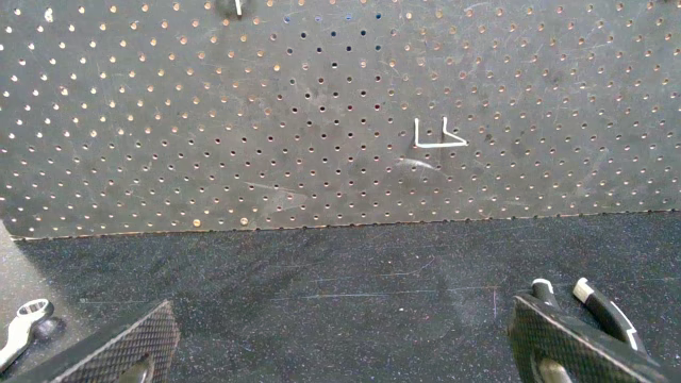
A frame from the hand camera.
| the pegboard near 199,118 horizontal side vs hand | Left. |
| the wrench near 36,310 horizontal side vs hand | Left. |
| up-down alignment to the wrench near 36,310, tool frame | Down by 0.137 meters. |
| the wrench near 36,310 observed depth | 0.281 meters. |
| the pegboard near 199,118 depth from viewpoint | 0.324 meters. |
